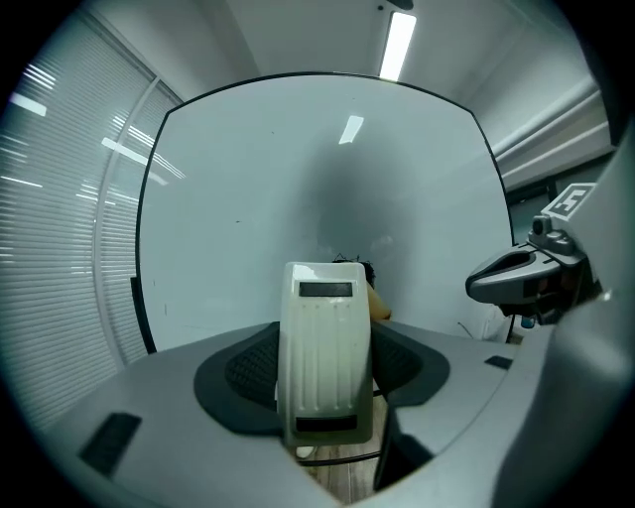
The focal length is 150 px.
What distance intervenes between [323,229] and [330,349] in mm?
230

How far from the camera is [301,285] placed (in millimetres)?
91

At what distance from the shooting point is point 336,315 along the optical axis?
8.3cm

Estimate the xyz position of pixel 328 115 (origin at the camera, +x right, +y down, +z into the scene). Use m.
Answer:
(0.025, -0.332, 0.288)

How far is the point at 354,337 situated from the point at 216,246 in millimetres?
311

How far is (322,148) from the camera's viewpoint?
285 millimetres

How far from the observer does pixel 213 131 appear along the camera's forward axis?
279 mm

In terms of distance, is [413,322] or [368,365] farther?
[413,322]

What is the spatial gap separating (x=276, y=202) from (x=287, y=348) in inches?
10.39

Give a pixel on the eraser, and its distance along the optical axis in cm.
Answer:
(323, 328), 7.9 cm

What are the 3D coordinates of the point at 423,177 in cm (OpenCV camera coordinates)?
(24.7, -17.9, 29.1)

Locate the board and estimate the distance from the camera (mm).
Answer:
[249, 198], 279 mm

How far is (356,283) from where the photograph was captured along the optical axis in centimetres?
9.3

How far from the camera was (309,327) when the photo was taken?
3.14 inches

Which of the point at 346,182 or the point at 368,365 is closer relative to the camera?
the point at 368,365

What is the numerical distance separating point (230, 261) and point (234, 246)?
0.103 feet

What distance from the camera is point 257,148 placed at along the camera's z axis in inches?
11.07

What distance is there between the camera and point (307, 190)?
11.11 inches
